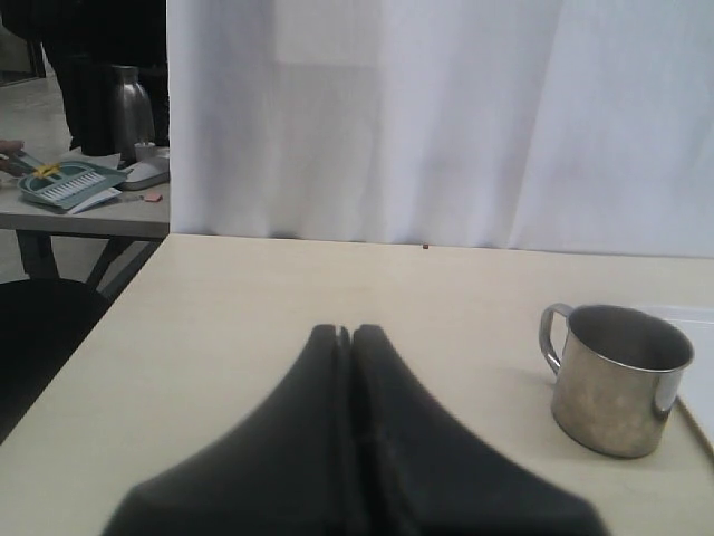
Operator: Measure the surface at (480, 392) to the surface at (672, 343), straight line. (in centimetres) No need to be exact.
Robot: approximately 14 centimetres
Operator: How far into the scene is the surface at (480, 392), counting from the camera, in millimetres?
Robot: approximately 451 millimetres
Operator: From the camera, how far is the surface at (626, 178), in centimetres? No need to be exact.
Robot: approximately 66 centimetres
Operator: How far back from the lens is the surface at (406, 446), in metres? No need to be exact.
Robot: approximately 0.07 metres
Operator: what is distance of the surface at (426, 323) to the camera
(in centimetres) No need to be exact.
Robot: approximately 54 centimetres
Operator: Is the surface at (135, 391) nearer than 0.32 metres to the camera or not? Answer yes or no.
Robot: no
